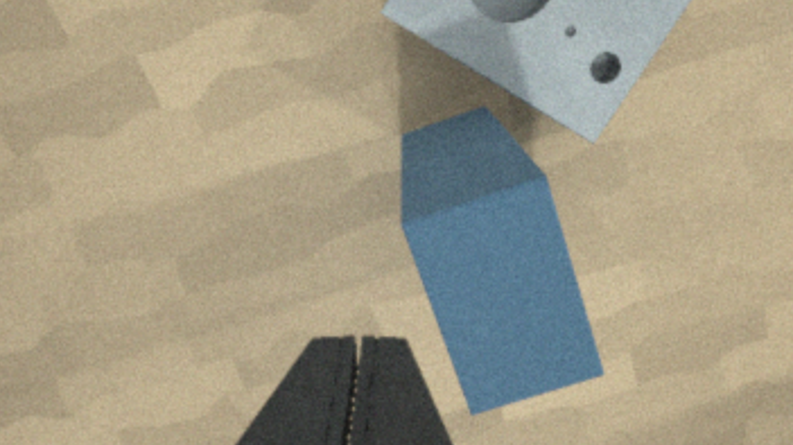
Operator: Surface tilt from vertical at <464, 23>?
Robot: 90 deg
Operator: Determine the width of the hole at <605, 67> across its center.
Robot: 12 millimeters
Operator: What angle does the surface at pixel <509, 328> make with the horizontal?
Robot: 0 deg
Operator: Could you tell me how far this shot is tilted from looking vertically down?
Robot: 18 deg
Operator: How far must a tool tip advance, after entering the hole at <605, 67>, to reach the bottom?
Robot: 16 millimeters
